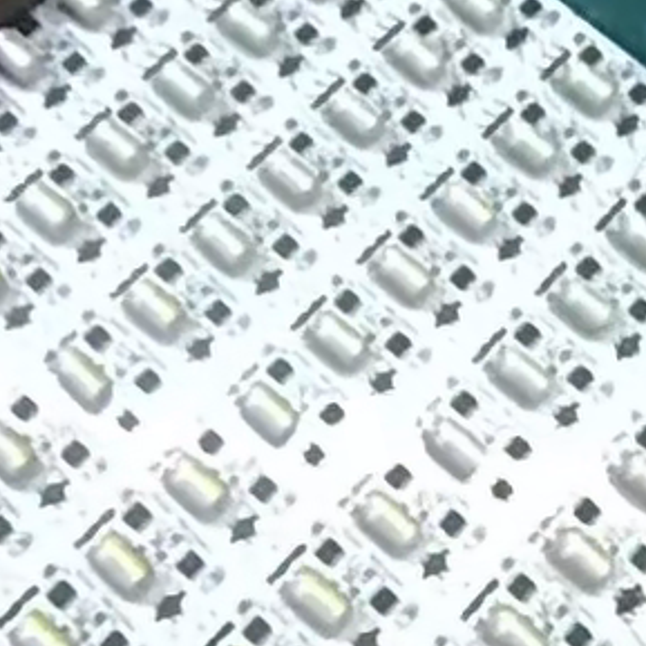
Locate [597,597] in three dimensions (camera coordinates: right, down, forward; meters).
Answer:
(0.058, 0.058, 0.308)

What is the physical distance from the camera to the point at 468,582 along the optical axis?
307mm

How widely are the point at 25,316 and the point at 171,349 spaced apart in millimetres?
34

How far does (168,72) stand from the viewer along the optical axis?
34.3 cm

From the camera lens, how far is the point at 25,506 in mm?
306

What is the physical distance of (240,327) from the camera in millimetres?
323

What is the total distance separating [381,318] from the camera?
0.325m

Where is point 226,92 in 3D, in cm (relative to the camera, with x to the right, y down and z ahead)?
(-2.3, -5.5, 34.2)

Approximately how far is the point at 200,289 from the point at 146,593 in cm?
6.9

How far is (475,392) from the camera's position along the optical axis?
1.052ft

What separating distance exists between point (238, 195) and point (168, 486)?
7.0 cm

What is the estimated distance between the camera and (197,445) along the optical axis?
0.313 meters

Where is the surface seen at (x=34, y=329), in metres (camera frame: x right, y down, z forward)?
(-0.064, 0.001, 0.320)

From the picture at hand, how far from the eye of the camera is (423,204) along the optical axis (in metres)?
0.336

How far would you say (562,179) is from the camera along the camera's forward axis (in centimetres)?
34.0

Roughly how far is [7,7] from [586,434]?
167 mm
